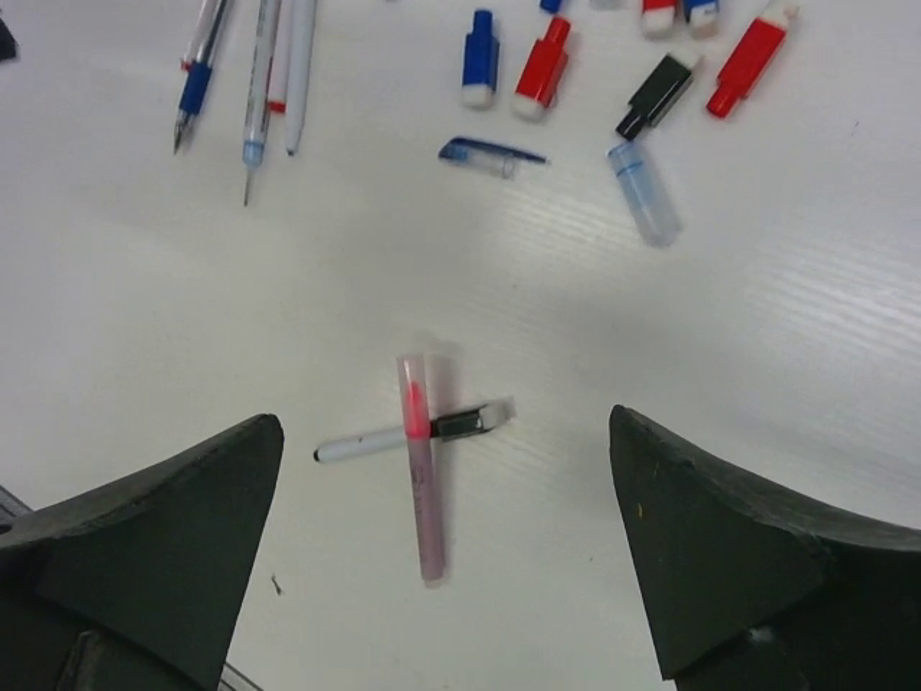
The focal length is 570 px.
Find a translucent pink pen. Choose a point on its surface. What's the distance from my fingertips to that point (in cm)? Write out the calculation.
Where the fingertips would meet: at (443, 422), depth ≈ 14.9 cm
Translucent pink pen: at (410, 366), depth ≈ 27.6 cm
Ahead = object depth − fingertip depth = 27.6 − 14.9 = 12.7 cm
Right of the fingertips ≈ -2.0 cm
Down from the fingertips ≈ -1.1 cm
Straight-line distance = √(ahead² + right² + down²) = √(12.7² + (-2.0)² + (-1.1)²) = 12.9 cm
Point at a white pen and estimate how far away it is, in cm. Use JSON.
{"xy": [302, 82], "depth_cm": 29.6}
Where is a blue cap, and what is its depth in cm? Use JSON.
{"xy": [481, 49], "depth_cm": 24.6}
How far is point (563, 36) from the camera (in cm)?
23.2
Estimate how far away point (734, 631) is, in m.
0.080
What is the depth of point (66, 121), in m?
0.378
